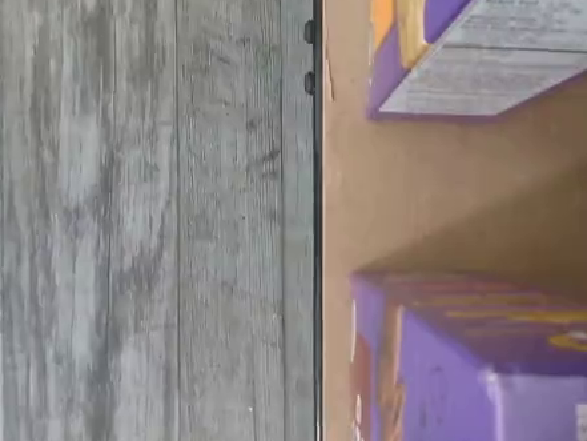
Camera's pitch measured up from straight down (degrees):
3 degrees
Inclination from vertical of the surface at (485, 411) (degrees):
9 degrees
